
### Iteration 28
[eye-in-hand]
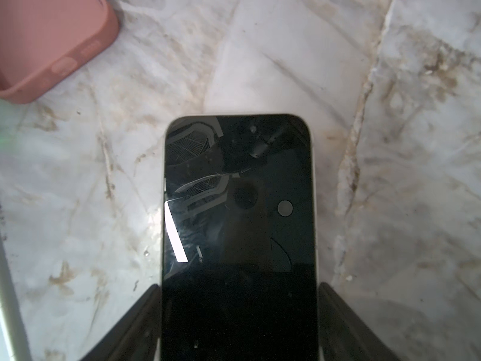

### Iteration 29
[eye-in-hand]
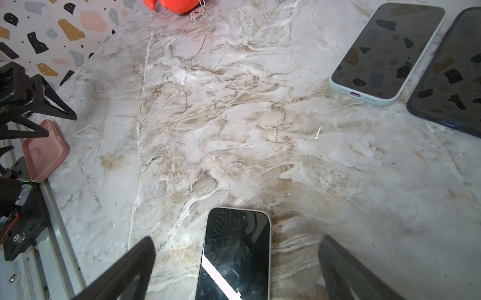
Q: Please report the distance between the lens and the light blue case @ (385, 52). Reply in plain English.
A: I'd estimate 20 centimetres.
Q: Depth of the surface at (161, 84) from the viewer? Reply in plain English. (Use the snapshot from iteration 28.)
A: It's roughly 11 centimetres from the lens.
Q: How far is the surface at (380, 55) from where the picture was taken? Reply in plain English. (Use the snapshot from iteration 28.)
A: It's about 11 centimetres away.
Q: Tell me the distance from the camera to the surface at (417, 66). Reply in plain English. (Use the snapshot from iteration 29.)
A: Roughly 20 centimetres from the viewpoint.
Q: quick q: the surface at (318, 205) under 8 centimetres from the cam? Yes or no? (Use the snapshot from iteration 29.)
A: No.
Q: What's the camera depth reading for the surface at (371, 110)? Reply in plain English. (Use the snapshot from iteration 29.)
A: 19 centimetres.
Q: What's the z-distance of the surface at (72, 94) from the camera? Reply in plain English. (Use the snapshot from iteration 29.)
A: The camera is 42 centimetres from the surface at (72, 94).
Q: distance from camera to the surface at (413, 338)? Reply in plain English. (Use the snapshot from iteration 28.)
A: Somewhere near 10 centimetres.
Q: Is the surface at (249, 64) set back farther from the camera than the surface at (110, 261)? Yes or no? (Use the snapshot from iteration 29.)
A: Yes.
